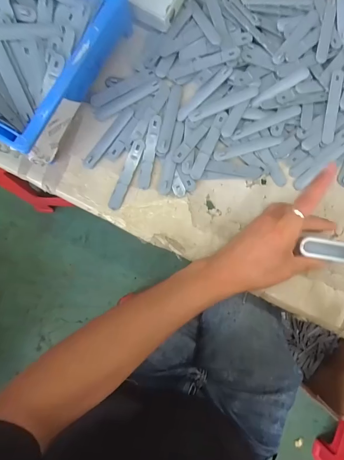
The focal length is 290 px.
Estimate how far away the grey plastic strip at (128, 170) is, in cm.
36.3
